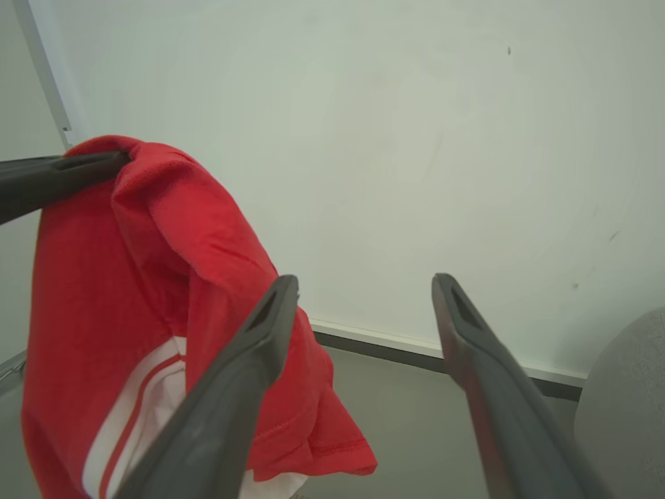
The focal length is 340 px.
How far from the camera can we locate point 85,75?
31.89 inches

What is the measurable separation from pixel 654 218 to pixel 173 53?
84.9 centimetres

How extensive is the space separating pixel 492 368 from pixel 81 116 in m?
0.997

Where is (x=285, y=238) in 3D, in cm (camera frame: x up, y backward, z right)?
(2.3, -73.4, -9.6)

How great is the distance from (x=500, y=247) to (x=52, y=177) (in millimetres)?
539

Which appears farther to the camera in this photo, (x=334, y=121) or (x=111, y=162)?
(x=334, y=121)

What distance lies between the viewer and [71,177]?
17.1 cm

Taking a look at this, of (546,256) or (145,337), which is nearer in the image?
(145,337)

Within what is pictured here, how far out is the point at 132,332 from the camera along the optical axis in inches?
7.47

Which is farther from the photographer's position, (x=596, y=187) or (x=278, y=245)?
(x=278, y=245)

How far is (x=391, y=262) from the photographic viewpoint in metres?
0.634

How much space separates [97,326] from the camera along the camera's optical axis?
0.184 meters

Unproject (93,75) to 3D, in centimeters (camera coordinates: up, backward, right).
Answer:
(37.6, -80.2, -51.5)

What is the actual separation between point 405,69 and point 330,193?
24.0 cm

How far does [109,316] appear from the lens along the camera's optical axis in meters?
0.186

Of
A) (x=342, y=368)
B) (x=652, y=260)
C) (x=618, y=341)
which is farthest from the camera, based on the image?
(x=342, y=368)

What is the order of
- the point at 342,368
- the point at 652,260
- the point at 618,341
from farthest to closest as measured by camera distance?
the point at 342,368, the point at 652,260, the point at 618,341

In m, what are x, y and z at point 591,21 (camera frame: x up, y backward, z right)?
(0.277, -0.372, 0.310)

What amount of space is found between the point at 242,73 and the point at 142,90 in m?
0.263

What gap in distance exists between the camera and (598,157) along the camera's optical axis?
41.5cm

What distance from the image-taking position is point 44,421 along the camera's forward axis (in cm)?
17.1

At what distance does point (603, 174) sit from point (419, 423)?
0.511 metres

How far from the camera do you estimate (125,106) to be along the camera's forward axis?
0.792m
